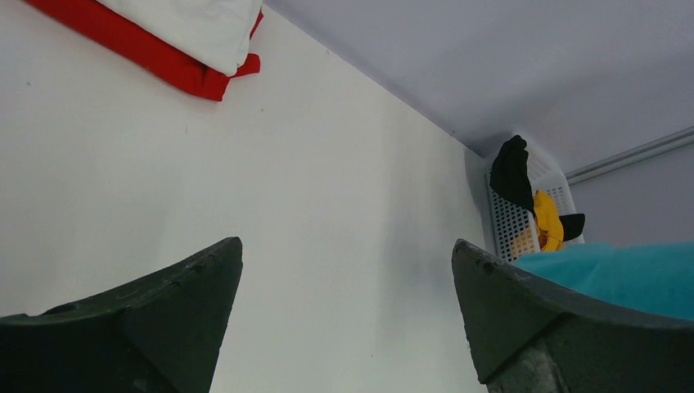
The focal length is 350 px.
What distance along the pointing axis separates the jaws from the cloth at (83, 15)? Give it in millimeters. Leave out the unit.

285

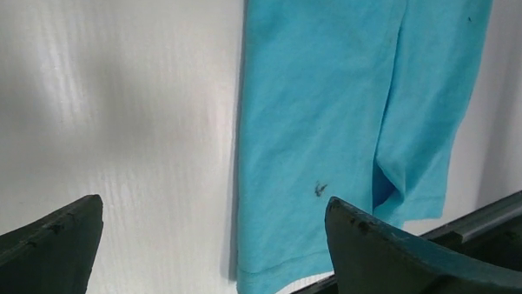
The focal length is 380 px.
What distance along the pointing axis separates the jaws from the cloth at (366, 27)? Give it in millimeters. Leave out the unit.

128

